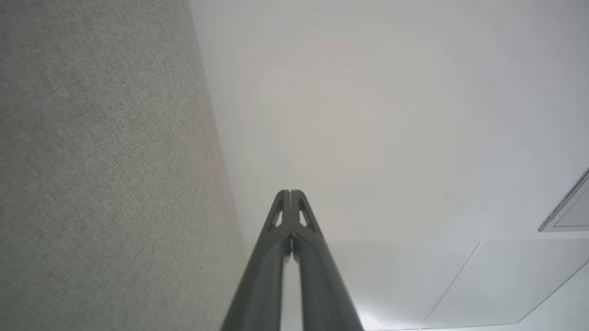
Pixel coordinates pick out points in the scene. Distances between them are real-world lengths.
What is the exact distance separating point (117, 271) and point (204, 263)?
0.155m

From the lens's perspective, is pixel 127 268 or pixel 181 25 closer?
pixel 127 268

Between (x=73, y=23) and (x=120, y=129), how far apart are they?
0.071 meters

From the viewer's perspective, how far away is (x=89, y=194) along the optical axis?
14.0cm

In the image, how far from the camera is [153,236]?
0.653 ft

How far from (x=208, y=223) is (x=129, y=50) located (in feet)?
0.759

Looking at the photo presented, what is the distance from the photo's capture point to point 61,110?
123 millimetres

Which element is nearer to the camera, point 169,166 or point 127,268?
point 127,268

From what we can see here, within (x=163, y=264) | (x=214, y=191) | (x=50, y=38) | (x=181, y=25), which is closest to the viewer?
(x=50, y=38)

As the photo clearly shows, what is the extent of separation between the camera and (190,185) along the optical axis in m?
0.269

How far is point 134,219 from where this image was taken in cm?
17.7

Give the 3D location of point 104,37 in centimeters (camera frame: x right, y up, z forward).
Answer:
(-13.6, 8.6, 15.3)

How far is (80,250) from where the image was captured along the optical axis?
132mm

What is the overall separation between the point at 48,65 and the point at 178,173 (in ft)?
0.474

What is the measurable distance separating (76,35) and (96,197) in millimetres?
104

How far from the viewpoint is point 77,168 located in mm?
132

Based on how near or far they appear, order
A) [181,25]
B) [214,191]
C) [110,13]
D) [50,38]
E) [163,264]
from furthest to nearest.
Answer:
[214,191]
[181,25]
[163,264]
[110,13]
[50,38]

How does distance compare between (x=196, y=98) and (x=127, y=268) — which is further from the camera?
(x=196, y=98)

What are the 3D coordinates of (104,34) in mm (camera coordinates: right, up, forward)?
(-136, 88, 153)

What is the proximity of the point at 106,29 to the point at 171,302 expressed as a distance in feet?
0.833

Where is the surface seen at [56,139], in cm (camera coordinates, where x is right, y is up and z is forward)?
(-13.4, 1.0, 12.0)

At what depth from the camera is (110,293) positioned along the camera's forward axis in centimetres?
15.4

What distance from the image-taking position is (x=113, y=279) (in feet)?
0.512
